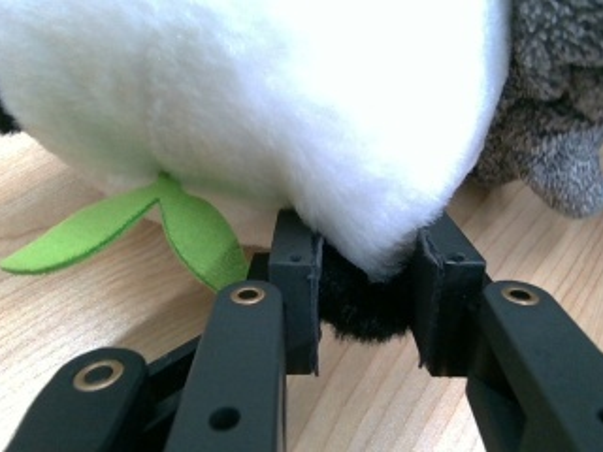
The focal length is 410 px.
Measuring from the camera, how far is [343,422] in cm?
13.1

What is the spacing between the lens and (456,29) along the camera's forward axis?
0.088 meters

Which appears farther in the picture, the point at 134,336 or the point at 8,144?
the point at 8,144

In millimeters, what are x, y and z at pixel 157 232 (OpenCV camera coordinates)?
(-51, 2, 147)

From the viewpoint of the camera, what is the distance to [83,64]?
3.47 inches

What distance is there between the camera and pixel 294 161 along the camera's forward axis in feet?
0.265

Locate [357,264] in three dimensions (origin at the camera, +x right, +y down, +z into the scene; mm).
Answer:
(12, 9, 90)

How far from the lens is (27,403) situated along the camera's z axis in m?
0.113

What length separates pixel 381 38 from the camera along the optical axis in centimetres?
8.0

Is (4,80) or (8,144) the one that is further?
(8,144)

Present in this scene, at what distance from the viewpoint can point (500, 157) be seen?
15.3cm

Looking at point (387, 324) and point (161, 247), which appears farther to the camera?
point (161, 247)

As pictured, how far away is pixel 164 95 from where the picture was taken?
0.295ft

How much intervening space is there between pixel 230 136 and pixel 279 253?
31 millimetres

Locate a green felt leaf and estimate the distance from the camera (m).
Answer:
(200, 232), 0.103 m

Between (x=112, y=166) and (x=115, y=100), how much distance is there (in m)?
0.016

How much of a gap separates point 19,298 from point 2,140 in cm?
6.2

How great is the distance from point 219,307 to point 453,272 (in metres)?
0.041
